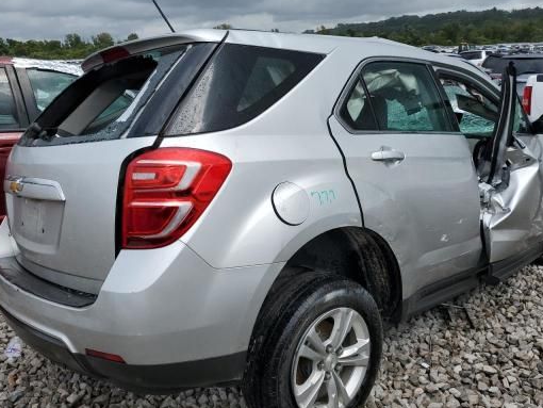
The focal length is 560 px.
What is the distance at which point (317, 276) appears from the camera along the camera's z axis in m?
2.25

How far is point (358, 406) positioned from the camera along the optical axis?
241cm

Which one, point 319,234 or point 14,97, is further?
point 14,97

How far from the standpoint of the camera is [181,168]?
190 centimetres

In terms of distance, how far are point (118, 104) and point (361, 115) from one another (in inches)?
41.1

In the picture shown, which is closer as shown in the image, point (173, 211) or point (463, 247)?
point (173, 211)

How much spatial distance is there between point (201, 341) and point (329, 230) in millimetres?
662

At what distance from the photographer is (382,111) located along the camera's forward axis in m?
2.62

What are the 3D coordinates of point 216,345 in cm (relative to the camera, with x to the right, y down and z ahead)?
(-19, 49, 195)

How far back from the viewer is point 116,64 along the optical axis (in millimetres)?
2572

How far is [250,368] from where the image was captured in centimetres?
208

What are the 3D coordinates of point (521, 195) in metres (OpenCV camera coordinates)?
(1.53, -0.05, 3.35)

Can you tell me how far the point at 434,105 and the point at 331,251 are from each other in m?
1.03

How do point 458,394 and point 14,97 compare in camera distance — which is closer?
point 458,394

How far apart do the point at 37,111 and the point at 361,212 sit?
3.42 meters

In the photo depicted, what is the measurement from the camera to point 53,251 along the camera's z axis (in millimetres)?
2195

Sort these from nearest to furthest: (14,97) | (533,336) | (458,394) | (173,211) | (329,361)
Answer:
(173,211)
(329,361)
(458,394)
(533,336)
(14,97)

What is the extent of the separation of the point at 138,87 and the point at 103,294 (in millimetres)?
842

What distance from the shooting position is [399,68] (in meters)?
2.84

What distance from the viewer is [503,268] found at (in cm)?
325

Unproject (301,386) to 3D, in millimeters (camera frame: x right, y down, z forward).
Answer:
(120, 716, 2181)

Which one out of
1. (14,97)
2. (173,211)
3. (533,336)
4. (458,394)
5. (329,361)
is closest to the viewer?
(173,211)

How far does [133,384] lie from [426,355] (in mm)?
1728
